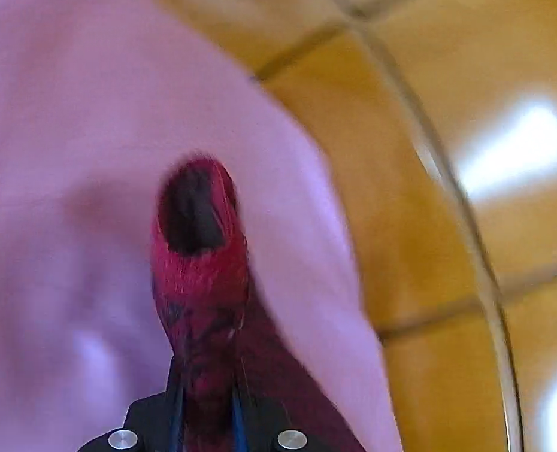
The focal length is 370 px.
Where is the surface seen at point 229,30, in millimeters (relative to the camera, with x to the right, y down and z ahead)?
(-60, -299, 507)

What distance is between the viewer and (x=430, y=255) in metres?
0.430

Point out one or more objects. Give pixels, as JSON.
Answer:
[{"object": "sleeve cuff", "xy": [200, 263]}]

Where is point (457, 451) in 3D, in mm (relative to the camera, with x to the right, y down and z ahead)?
(277, 304, 416)

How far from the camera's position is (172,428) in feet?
0.246

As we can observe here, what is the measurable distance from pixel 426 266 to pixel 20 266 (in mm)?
426

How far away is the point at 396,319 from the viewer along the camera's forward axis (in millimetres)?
458

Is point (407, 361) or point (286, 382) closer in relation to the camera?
point (286, 382)

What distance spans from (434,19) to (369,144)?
19.7 cm

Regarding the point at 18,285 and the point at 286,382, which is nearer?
the point at 18,285

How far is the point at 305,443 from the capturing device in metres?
0.071

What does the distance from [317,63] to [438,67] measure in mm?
159

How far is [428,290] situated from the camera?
434mm

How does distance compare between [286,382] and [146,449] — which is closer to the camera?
[146,449]

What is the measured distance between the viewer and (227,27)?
509 millimetres

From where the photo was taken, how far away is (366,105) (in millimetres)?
444

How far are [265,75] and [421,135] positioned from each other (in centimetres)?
22.7

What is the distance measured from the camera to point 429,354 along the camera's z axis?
439 millimetres
